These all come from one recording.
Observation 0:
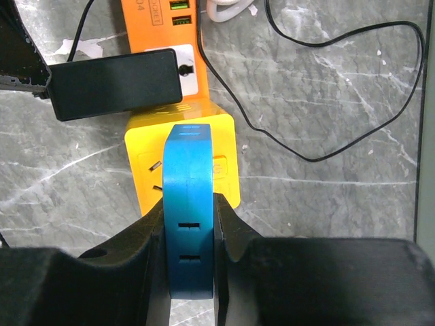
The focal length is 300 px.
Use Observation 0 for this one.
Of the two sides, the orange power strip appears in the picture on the left.
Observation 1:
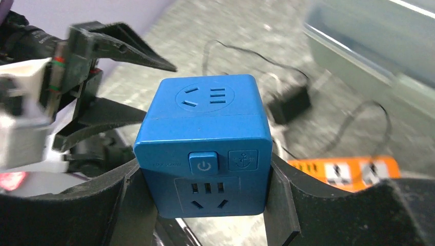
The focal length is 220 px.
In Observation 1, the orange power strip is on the right.
